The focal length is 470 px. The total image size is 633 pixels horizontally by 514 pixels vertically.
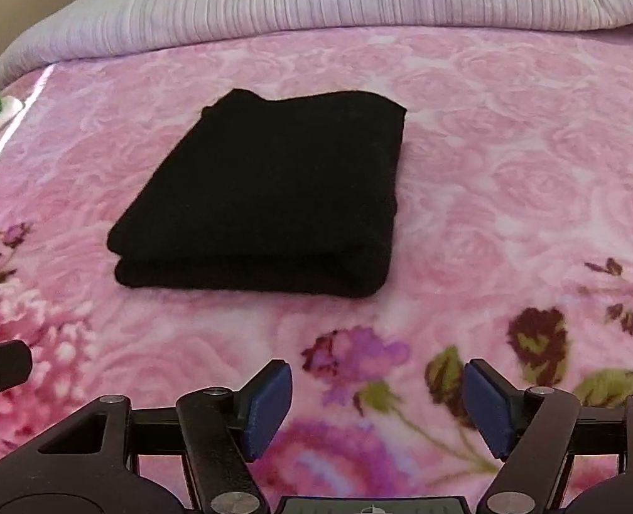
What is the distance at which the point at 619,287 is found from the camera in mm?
281

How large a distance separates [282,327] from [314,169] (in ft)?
0.44

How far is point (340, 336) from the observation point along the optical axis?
290 mm

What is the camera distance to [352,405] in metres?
0.25

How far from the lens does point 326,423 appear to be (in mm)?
247

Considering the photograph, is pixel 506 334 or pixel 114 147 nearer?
pixel 506 334

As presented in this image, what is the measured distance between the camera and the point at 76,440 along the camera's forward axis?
0.253 ft

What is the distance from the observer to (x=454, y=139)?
0.47m

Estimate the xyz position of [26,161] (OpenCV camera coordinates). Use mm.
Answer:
(-430, -137, 579)

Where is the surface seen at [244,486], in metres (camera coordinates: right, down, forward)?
(-0.012, 0.034, 0.064)

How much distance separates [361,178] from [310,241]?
0.249ft

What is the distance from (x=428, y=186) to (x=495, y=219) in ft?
0.24

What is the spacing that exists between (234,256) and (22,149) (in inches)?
20.95

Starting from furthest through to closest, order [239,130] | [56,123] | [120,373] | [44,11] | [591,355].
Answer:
[44,11] → [56,123] → [239,130] → [120,373] → [591,355]

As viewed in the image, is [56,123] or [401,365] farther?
[56,123]

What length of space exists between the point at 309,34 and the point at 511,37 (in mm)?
373

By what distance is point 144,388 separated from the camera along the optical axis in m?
0.28

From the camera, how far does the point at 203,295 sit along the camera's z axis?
33.0cm

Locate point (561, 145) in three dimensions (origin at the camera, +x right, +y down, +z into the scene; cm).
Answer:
(26.3, -12.3, 44.5)

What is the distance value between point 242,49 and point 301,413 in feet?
2.40

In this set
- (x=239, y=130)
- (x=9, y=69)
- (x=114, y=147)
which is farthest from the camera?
(x=9, y=69)

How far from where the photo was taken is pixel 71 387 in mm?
280

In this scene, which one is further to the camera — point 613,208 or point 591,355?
point 613,208
